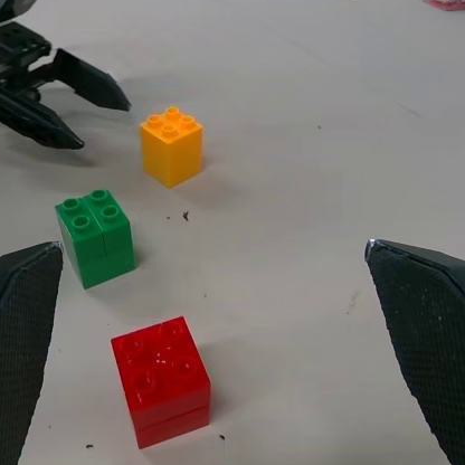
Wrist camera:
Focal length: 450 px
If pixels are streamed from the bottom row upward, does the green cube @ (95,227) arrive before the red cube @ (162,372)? no
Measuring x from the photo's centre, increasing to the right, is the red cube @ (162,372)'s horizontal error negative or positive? negative
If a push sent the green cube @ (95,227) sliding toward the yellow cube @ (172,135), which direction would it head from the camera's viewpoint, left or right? right
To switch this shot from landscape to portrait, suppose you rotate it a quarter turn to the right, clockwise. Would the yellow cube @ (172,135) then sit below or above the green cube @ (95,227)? below
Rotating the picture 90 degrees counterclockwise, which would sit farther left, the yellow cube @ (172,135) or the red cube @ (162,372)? the yellow cube
